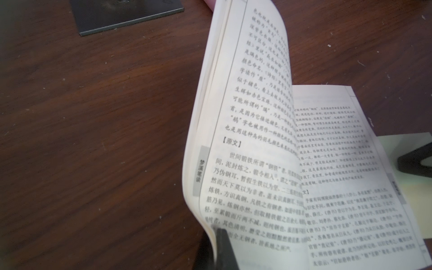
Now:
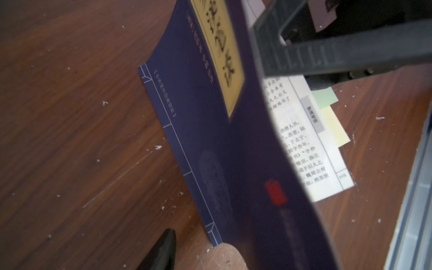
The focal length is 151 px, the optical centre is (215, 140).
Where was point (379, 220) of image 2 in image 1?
out of view
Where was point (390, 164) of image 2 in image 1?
out of view
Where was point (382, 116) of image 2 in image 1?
out of view
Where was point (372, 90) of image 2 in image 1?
out of view
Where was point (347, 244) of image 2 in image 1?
out of view
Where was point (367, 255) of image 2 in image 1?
out of view
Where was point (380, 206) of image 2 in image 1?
out of view
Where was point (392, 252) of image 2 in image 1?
out of view
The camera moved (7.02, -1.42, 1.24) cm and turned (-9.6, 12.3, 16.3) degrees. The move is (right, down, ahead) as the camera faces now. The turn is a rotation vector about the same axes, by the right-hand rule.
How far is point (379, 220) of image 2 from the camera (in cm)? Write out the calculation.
Same point in image 1: out of view, so can't triangulate
Depth by eye ~ 18.9 cm
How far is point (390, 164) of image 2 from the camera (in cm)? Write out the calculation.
Same point in image 1: out of view, so can't triangulate
Depth by eye ~ 21.1 cm
